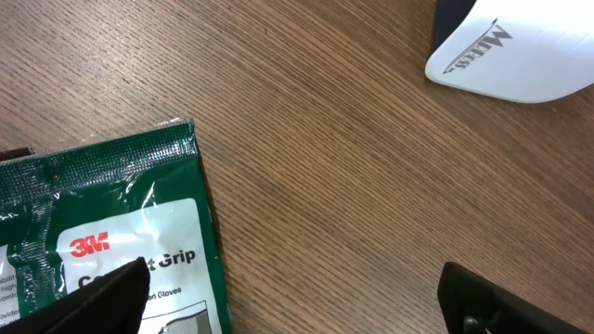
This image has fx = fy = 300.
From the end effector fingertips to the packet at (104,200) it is 9.9cm.
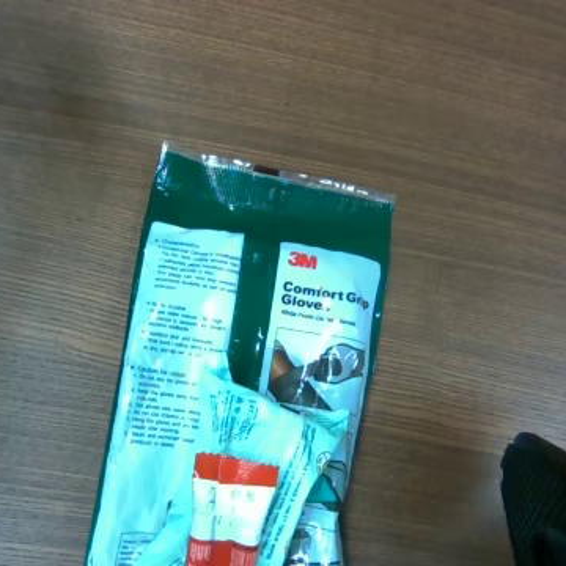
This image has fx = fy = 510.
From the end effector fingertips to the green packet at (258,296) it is 17.8cm.
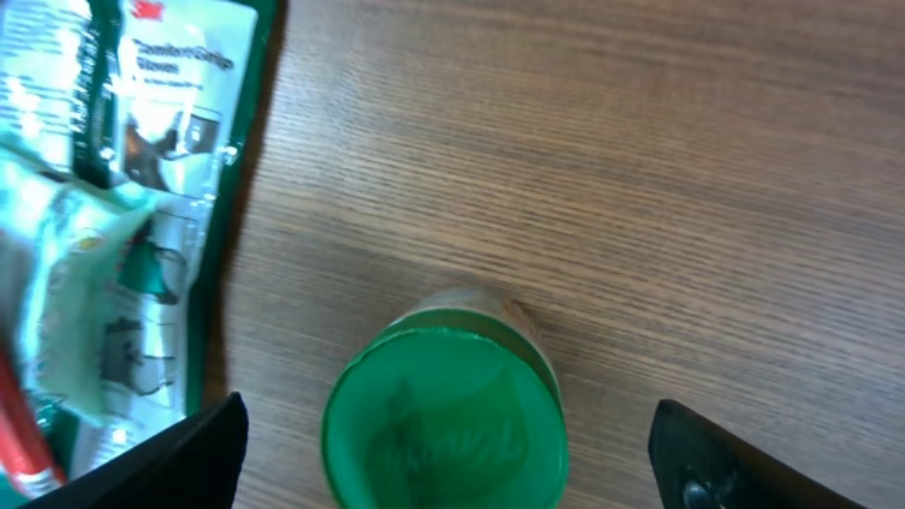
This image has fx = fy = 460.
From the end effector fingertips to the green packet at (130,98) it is 20.6cm.
